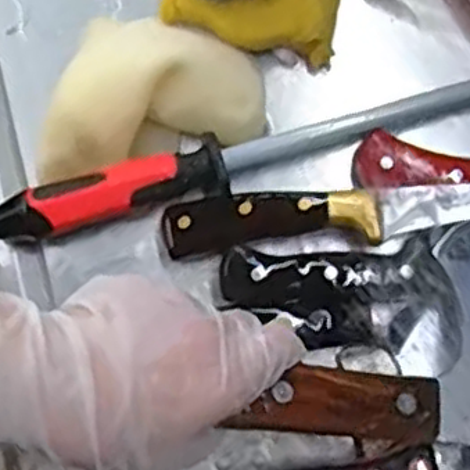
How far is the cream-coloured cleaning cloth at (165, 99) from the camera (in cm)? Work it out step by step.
Endpoints: (39, 133), (264, 84)
Physical span ≈ 13.5 cm
Span in pixels = √((264 - 39)² + (133 - 84)²) = 230 px
Focal length ≈ 880 px
Distance from the camera = focal length · physical span / span in pixels = 880 · 13.5 / 230 = 51.7 cm
